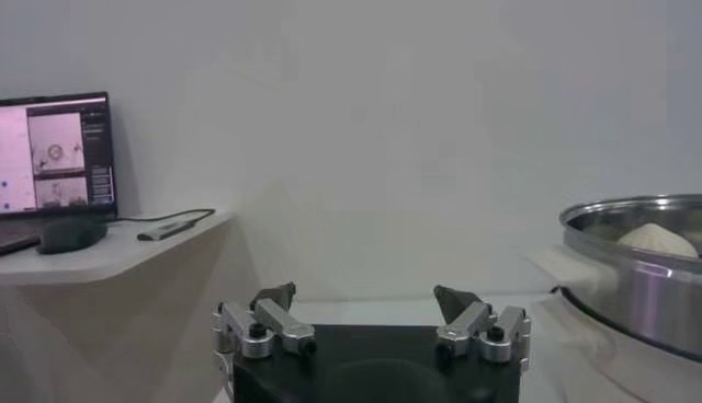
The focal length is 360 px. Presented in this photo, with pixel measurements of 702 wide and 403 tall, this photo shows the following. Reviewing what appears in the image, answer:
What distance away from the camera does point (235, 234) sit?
29.07 inches

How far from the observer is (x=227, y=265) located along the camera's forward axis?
29.49 inches

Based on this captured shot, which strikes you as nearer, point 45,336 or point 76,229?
point 76,229

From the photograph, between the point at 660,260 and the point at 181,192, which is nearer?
the point at 660,260

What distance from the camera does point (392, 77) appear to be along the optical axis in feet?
2.189

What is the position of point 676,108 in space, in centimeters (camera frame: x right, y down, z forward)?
(56.7, -17.2, 62.5)

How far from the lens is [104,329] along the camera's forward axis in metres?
0.800

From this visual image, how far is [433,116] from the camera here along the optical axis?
2.191 feet

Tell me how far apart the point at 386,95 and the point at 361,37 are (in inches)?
4.55

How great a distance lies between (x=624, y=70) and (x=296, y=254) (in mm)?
684

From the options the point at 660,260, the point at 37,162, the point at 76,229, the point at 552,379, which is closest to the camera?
the point at 660,260

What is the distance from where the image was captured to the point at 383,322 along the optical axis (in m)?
0.615

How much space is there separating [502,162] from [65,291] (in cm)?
96.5

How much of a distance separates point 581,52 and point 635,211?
351 millimetres

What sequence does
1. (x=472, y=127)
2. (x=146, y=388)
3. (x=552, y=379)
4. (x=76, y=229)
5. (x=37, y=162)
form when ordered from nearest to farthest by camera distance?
(x=552, y=379) < (x=76, y=229) < (x=472, y=127) < (x=37, y=162) < (x=146, y=388)

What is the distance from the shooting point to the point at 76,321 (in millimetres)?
805

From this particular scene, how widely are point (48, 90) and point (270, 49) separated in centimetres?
48.7

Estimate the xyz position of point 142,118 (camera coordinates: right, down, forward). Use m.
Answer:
(-0.426, -0.180, 0.731)

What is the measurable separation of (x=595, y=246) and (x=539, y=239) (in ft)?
1.285

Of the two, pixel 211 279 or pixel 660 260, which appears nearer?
pixel 660 260

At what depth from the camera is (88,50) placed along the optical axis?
0.728 metres

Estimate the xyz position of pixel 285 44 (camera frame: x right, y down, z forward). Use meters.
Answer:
(-0.124, -0.308, 0.681)

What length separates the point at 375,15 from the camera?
0.657 metres
